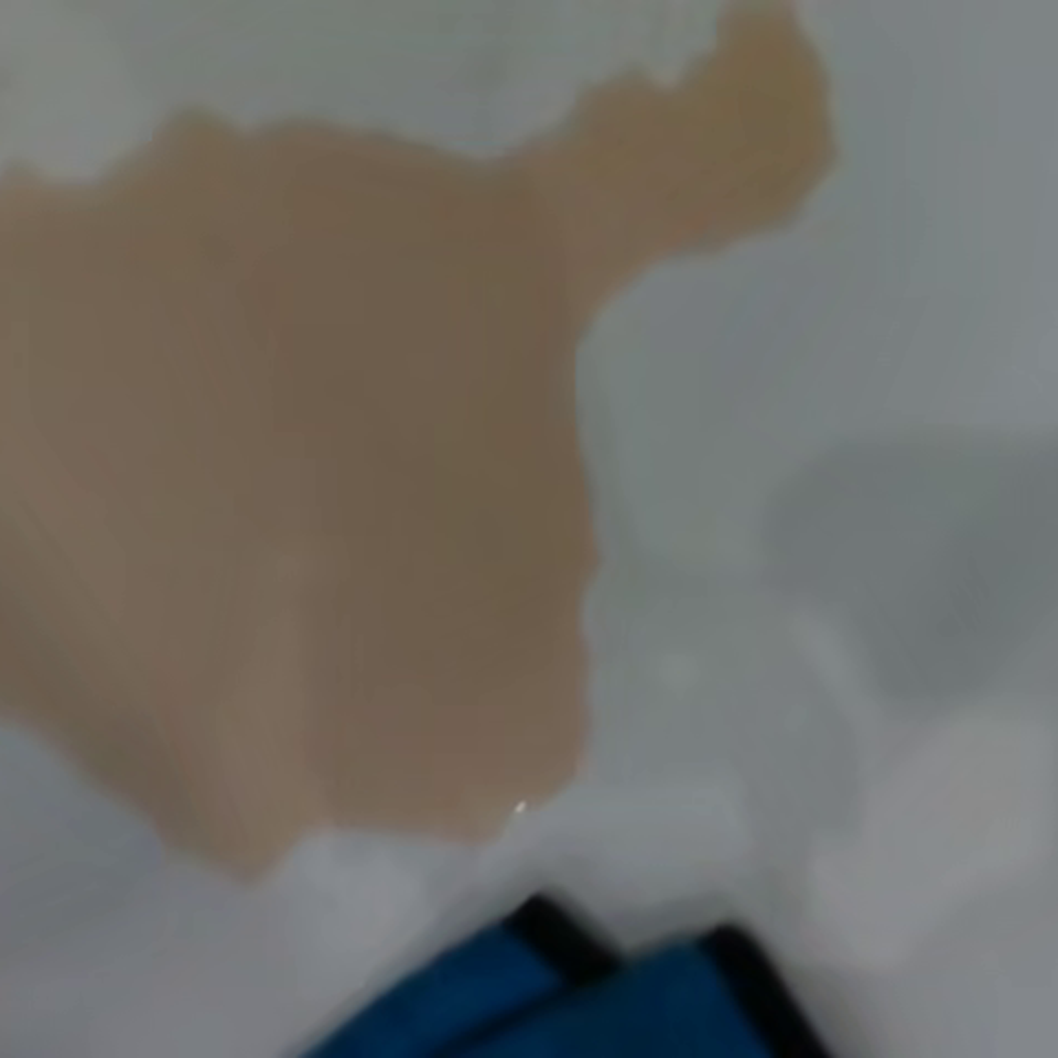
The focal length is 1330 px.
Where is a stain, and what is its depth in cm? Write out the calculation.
Position in the image: (256, 466)
Opposite edges: (287, 127), (423, 833)
Size in pixels = sqrt((423 - 287)**2 + (833 - 127)**2) = 719 px
Physical size ~ 13.3 cm
Distance = focal length * physical size / size in pixels = 1330 * 13.3 / 719 = 24.6 cm
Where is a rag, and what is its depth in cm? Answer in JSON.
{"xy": [565, 995], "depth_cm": 23.1}
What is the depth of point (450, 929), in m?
0.236
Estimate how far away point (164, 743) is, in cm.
23.7
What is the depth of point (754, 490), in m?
0.249
